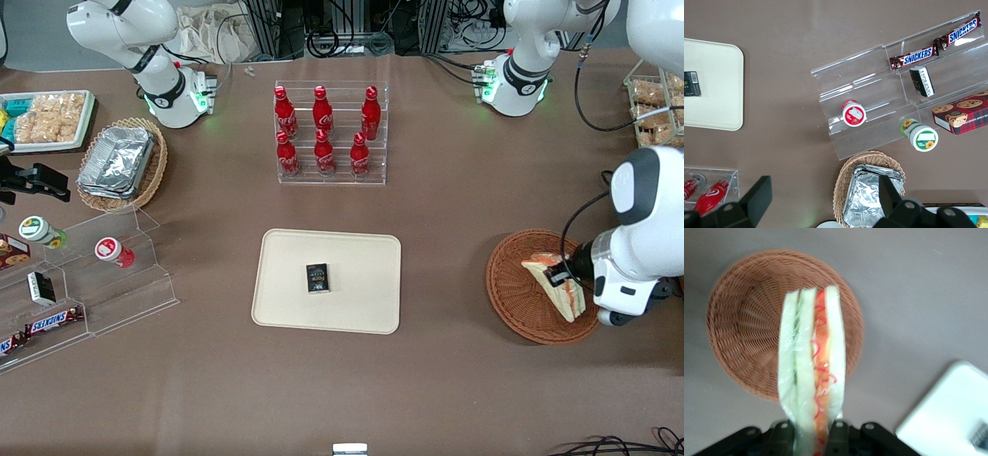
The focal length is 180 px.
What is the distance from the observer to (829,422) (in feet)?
0.39

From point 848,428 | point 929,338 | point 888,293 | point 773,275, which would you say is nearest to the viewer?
point 848,428

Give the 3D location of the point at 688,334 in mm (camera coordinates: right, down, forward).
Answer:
(-322, -21, 396)

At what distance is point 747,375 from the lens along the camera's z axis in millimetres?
380

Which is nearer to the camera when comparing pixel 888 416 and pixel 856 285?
pixel 856 285

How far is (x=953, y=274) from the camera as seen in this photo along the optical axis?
0.38 meters

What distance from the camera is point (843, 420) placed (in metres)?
0.11

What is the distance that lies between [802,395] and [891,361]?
1.113ft

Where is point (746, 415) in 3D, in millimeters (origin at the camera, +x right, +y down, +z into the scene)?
(-227, 177, 457)

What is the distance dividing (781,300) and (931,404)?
0.43 metres

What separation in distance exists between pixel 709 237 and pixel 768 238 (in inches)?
4.32

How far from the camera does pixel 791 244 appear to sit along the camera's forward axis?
1.159 feet

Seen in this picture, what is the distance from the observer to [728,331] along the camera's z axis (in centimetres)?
36.7

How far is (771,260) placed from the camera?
0.32m

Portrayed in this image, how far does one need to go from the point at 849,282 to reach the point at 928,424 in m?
0.41

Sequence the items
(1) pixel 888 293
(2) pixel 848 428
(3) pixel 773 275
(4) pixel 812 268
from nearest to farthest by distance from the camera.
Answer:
(2) pixel 848 428 < (4) pixel 812 268 < (3) pixel 773 275 < (1) pixel 888 293

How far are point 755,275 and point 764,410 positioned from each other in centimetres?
31.5

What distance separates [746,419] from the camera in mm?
460

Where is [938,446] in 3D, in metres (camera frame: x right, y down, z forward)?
(0.274, 0.275, 0.494)

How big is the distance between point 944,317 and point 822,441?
1.293 feet

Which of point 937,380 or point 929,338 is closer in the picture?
point 929,338

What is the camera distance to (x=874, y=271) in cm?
37.1
